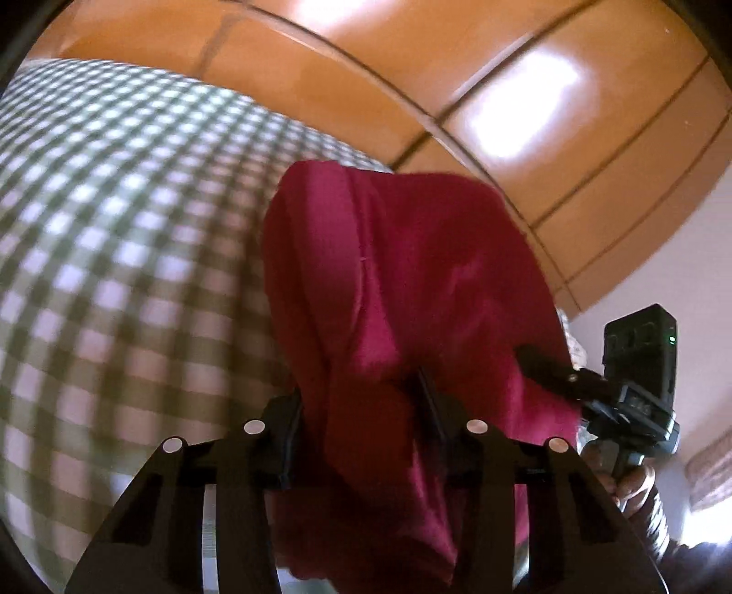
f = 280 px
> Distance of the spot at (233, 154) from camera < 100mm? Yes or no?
no
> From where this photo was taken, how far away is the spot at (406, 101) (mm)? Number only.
379
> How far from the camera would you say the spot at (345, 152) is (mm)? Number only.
434
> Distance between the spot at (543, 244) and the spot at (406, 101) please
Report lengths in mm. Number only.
542
